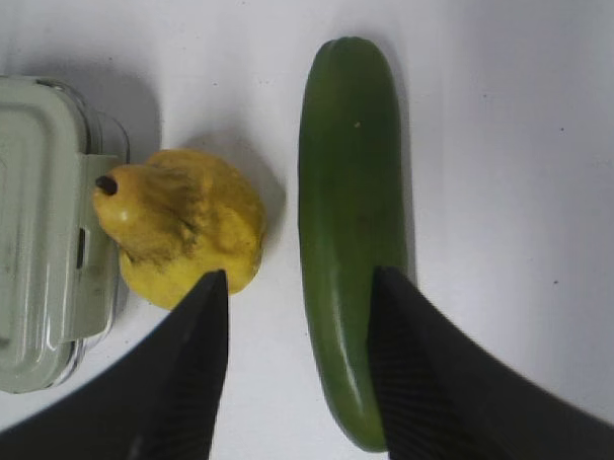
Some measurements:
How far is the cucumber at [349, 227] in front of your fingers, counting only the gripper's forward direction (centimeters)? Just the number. 8
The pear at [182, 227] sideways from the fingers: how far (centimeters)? 4 left
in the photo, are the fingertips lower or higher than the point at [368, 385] Higher
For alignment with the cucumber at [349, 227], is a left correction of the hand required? No
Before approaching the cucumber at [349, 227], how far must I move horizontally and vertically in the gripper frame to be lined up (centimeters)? 2 right, 2 down
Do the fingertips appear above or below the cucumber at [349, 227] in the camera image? Below
